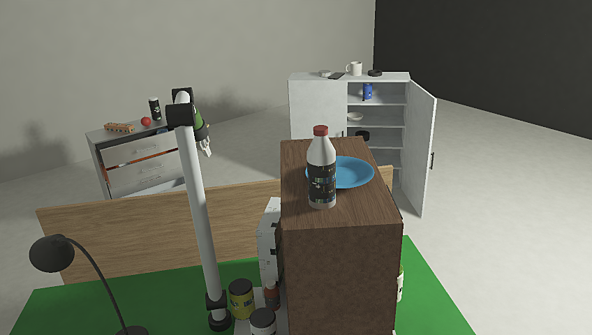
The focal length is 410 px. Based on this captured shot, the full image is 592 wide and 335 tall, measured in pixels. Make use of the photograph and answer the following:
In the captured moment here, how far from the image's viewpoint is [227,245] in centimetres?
176.8

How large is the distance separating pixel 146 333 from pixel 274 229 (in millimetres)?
489

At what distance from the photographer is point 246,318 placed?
1284 mm

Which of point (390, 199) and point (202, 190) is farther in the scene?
point (202, 190)

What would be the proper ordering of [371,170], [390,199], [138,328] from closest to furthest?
1. [390,199]
2. [371,170]
3. [138,328]

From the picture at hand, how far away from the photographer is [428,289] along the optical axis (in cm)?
136.6

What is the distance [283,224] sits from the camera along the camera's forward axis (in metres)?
0.845

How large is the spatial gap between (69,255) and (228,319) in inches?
19.64

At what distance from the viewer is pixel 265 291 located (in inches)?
50.83

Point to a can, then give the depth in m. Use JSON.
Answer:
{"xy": [241, 298], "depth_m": 1.243}

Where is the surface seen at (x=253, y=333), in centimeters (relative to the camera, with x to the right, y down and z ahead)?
(-11.9, 46.3, 115.5)

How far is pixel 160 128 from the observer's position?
2820 mm

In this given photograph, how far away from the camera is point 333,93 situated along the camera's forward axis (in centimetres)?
288.9

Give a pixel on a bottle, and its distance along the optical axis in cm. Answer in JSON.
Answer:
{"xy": [271, 295], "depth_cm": 128.2}

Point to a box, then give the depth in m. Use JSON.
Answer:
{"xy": [271, 246], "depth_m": 1.257}

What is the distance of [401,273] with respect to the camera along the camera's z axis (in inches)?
50.07

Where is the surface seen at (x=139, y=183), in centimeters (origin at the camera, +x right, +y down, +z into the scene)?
(-103.6, 10.4, 274.2)

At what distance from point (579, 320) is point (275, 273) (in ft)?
5.381

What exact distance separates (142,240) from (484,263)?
1.867 m

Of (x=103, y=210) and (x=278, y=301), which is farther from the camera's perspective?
(x=103, y=210)
